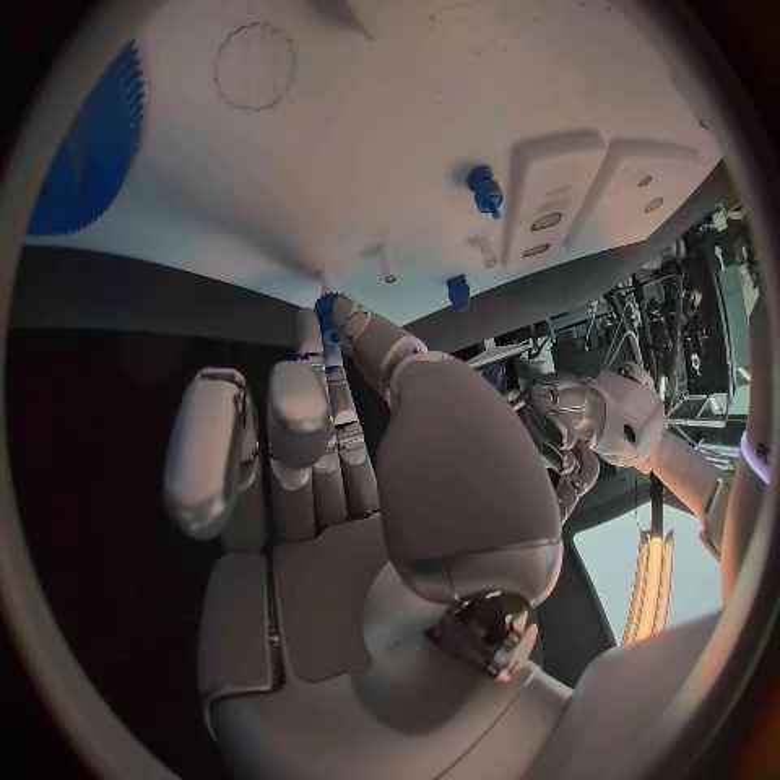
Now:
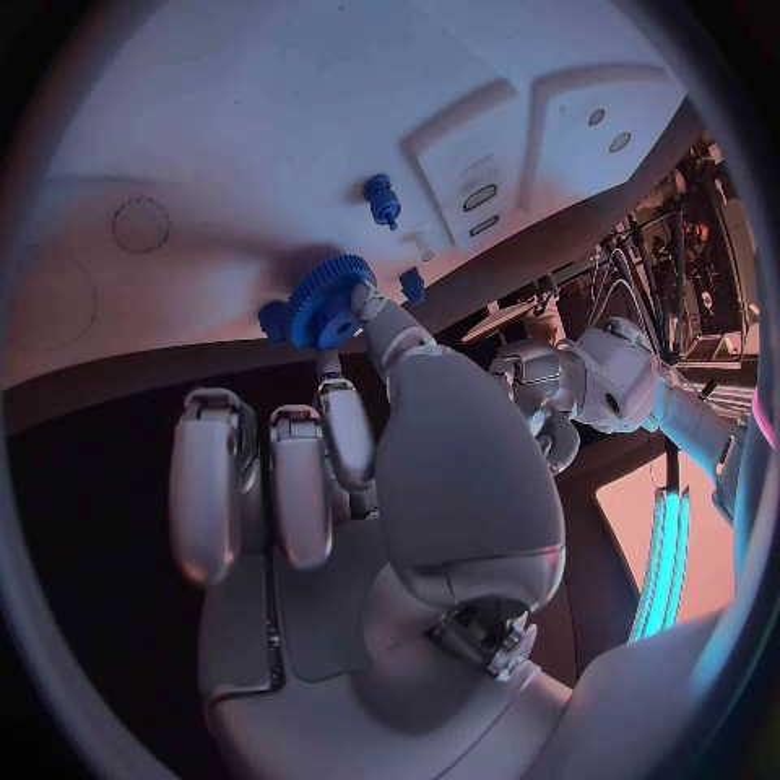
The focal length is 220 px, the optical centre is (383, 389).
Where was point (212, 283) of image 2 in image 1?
[285, 202]
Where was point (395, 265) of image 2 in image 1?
[449, 267]
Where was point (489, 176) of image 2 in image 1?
[561, 205]
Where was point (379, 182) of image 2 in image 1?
[487, 172]
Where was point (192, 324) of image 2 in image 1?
[236, 251]
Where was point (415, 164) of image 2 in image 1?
[514, 171]
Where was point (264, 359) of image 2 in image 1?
[283, 337]
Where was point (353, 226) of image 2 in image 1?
[442, 207]
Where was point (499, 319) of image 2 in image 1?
[494, 356]
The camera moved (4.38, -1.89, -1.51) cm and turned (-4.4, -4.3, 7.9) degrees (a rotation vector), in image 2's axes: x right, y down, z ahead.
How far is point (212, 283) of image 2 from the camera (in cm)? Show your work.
Same point in image 1: (285, 202)
Lens distortion: too large to triangulate
Estimated depth ≈ 8.7 cm
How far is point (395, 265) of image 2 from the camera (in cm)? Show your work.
Same point in image 1: (449, 267)
Lens distortion: too large to triangulate
Estimated depth ≈ 16.8 cm
